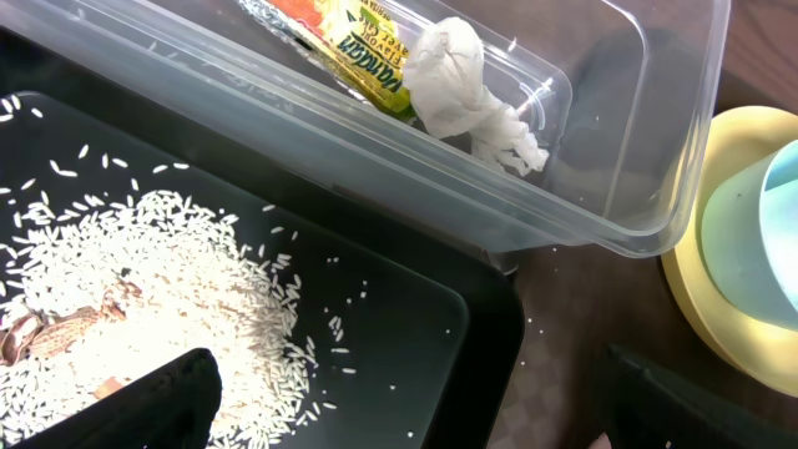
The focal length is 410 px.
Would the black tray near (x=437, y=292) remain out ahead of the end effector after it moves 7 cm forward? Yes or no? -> yes
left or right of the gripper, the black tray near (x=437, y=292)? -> right
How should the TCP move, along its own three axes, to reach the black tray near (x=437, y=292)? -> right: 1.9 cm; down: 5.5 cm; forward: 10.7 cm
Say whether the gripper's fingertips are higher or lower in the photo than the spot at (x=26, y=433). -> higher
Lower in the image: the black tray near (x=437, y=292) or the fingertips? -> the fingertips
